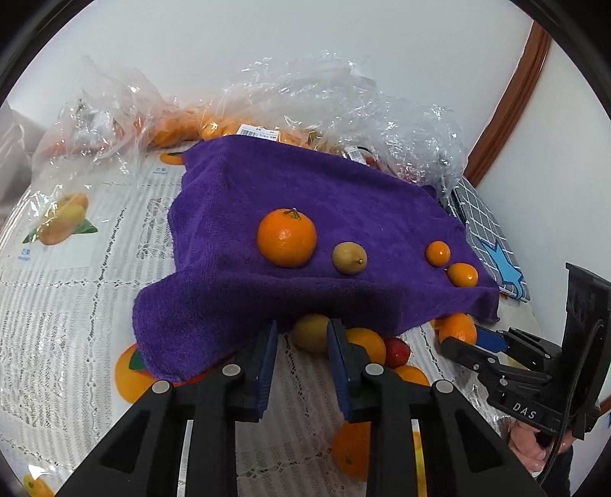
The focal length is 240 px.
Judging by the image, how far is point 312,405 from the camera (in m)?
0.118

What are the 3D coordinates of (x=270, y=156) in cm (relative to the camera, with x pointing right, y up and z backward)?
(-3.7, 12.7, -25.6)

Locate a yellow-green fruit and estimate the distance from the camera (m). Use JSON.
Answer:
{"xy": [310, 337], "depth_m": 0.130}

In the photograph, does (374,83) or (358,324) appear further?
(374,83)

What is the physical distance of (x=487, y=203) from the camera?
1.760 feet

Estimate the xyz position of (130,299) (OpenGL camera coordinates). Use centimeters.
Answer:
(-10.7, -2.2, -11.7)

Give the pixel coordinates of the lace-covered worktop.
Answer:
(76, 306)

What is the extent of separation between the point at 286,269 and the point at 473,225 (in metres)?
0.419

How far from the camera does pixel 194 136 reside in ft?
0.895

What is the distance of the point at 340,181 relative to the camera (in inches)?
11.89

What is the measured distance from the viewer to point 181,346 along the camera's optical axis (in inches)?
4.15

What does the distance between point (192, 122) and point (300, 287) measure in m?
0.299

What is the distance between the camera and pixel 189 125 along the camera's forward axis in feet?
0.864

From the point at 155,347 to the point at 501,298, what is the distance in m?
0.455

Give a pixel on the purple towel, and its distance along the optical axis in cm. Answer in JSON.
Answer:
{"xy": [306, 191], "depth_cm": 25.9}

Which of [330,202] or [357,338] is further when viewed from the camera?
[330,202]

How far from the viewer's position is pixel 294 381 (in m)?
0.126

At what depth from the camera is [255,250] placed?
0.524ft

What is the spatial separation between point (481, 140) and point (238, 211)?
0.750 metres

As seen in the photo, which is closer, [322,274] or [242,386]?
[242,386]

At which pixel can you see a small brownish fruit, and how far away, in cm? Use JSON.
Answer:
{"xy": [349, 258], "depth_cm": 17.6}
